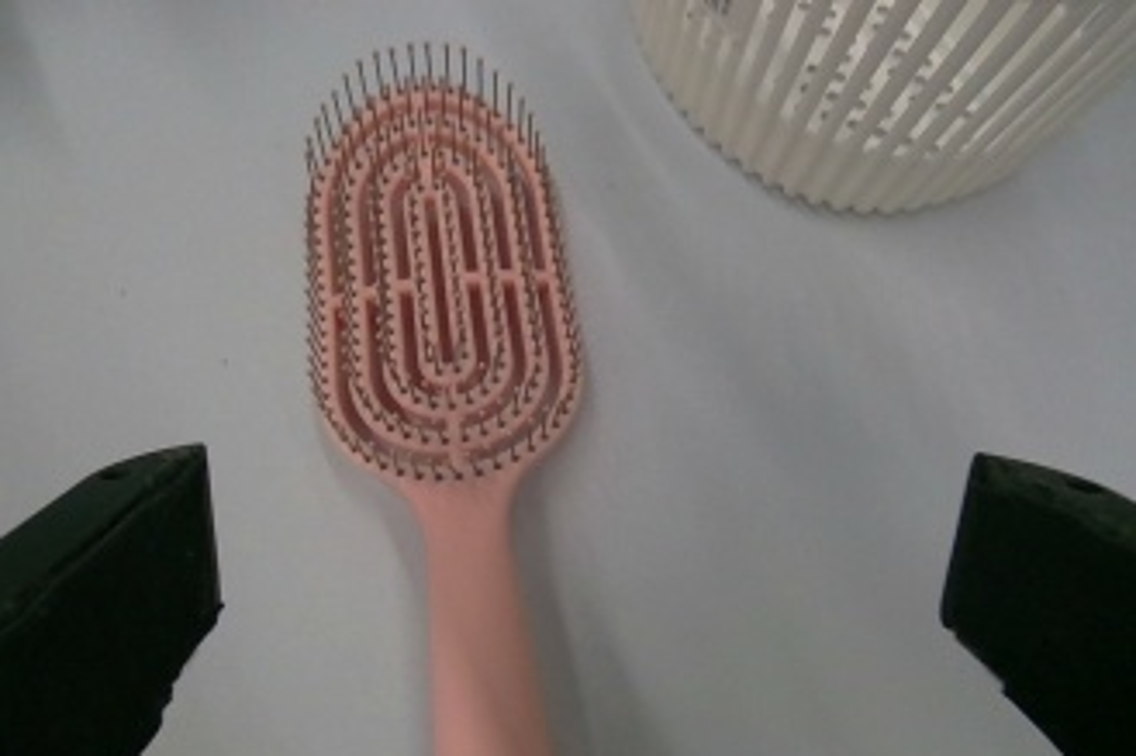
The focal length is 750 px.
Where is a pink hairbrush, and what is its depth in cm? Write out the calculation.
Location: (447, 340)
Endpoints: (336, 436), (554, 436)
Apparent size = 554 - 336 = 218 px
Actual size ≈ 5.5 cm
Depth = focal length × actual size / apparent size = 750 × 5.5 / 218 = 18.9 cm
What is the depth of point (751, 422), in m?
0.206
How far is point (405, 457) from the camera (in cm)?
18.5
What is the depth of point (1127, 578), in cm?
6.8
